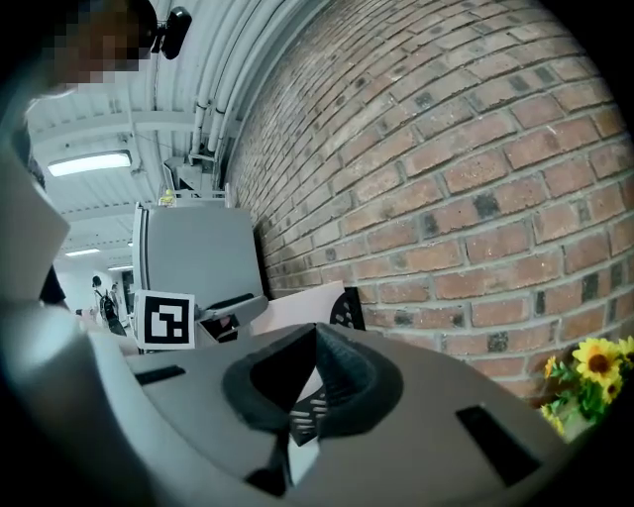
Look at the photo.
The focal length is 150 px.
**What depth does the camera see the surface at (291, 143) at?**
Approximately 51 centimetres.

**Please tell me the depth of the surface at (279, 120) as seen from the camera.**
Approximately 57 centimetres.

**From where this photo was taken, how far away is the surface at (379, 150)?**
Approximately 28 centimetres.

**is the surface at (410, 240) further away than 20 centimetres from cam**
Yes.

